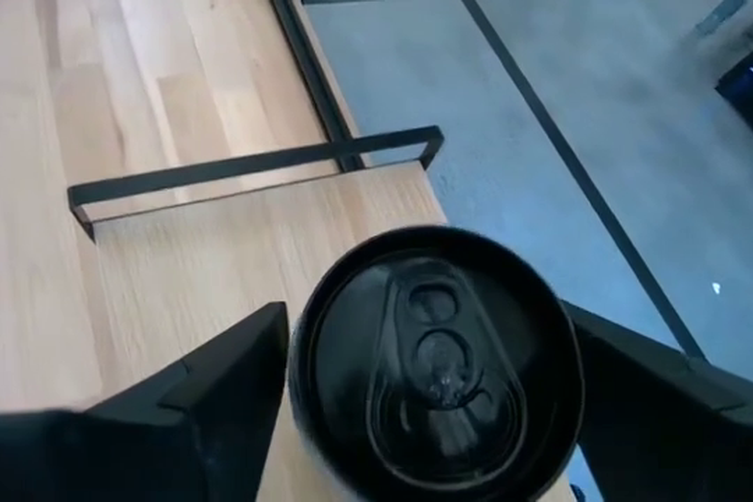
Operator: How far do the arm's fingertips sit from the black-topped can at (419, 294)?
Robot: 17 millimeters.
